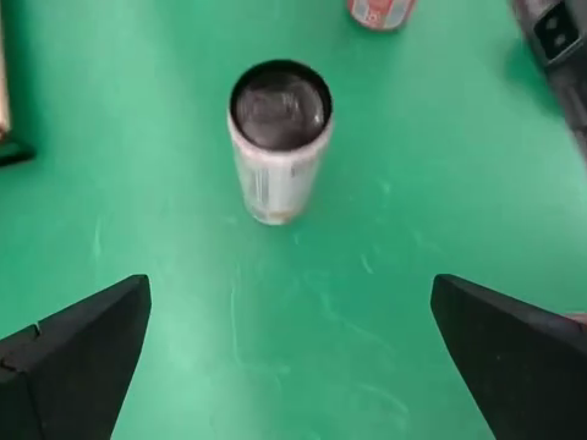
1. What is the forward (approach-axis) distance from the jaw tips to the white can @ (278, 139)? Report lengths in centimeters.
11.4cm
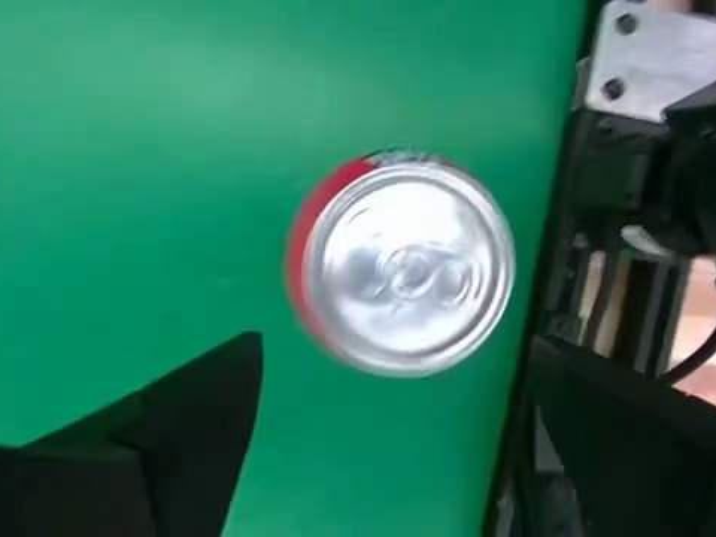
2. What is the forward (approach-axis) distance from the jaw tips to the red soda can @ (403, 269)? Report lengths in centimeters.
1.9cm
